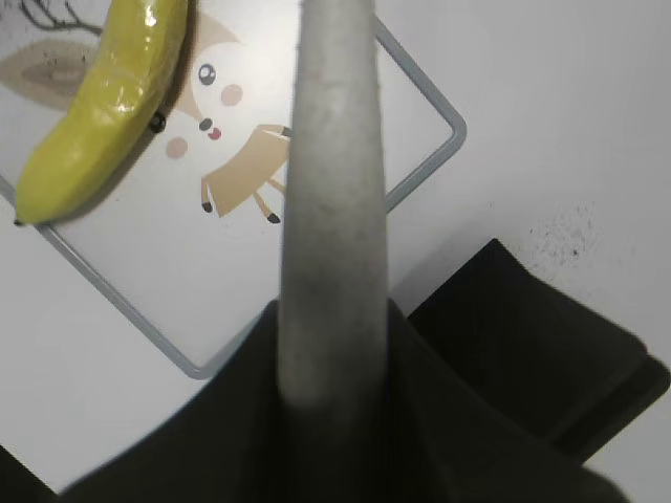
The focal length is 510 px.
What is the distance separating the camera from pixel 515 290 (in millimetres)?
291

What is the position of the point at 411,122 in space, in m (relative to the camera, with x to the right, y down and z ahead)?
(0.041, -0.061, 0.286)

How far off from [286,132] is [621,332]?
19.0 centimetres

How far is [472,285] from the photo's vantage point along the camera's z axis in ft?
0.998

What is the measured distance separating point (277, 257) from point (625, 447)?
247 mm

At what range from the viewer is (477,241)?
0.302 meters

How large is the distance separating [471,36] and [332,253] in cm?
23.4

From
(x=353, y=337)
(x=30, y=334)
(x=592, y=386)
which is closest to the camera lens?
(x=353, y=337)

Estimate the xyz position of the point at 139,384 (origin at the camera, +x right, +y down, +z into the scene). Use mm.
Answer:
(-123, 95, 323)

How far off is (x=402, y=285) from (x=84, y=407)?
0.213m

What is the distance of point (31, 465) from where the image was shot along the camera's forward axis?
33.4cm

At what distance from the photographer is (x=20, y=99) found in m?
0.288

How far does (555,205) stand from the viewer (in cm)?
29.7

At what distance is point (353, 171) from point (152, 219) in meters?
0.239

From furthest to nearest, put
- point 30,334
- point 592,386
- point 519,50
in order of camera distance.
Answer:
point 30,334, point 519,50, point 592,386

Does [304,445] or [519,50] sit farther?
[519,50]

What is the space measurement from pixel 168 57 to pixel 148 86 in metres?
0.018

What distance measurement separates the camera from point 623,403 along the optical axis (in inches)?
7.59

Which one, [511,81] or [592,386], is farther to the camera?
[511,81]

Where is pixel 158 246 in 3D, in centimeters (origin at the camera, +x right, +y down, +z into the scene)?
(-10.5, 0.9, 30.2)

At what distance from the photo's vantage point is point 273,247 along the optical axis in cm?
30.0

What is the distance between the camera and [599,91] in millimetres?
284

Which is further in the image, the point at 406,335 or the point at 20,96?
the point at 20,96
